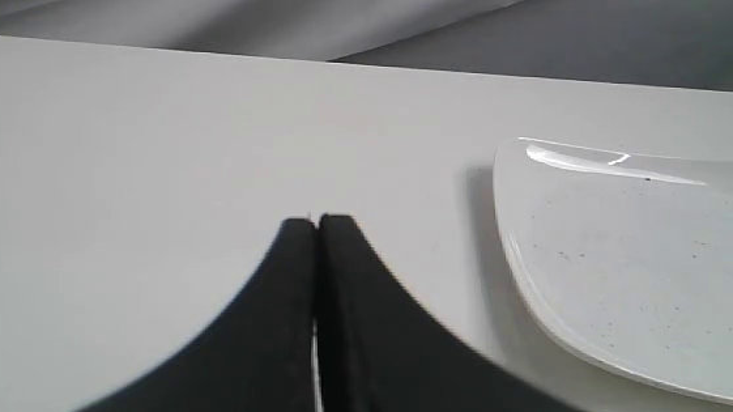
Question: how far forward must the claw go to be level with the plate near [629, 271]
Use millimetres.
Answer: Roughly 236 millimetres

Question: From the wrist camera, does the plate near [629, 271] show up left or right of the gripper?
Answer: Right

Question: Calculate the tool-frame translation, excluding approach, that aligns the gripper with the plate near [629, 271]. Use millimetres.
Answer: 190 millimetres to the right; 154 millimetres down

